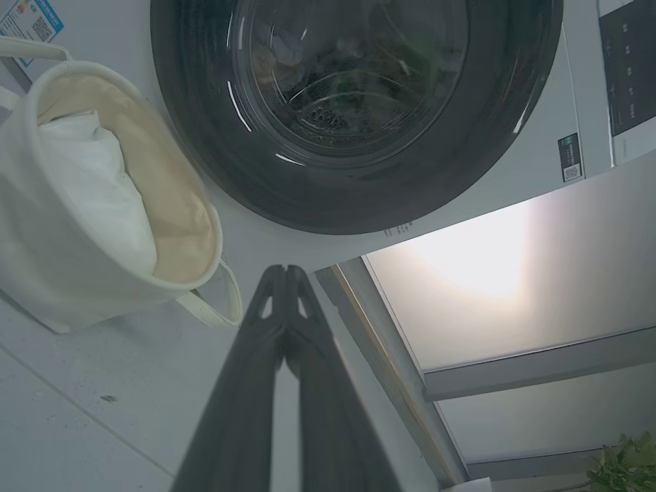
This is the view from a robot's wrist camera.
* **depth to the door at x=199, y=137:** 466 mm.
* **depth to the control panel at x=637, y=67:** 422 mm.
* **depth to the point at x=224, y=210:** 580 mm.
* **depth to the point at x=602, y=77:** 425 mm.
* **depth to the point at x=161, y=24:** 392 mm.
